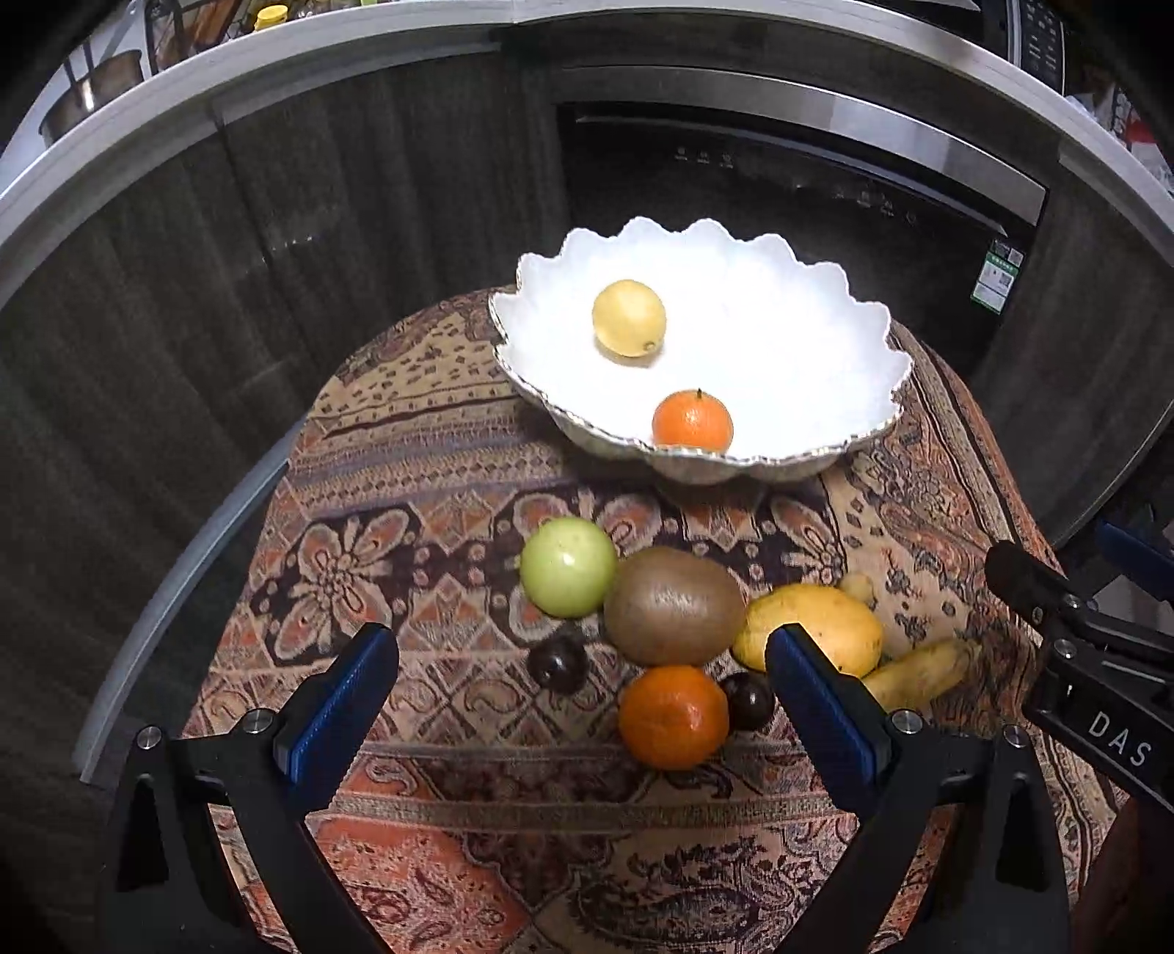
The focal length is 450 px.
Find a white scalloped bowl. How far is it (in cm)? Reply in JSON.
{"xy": [768, 332], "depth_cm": 32.4}
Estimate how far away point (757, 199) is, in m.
0.41
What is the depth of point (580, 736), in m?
0.18
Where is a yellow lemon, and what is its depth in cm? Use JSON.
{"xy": [629, 319], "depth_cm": 29.2}
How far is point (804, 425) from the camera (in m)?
0.28
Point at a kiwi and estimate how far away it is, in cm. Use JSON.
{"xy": [674, 607], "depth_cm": 17.4}
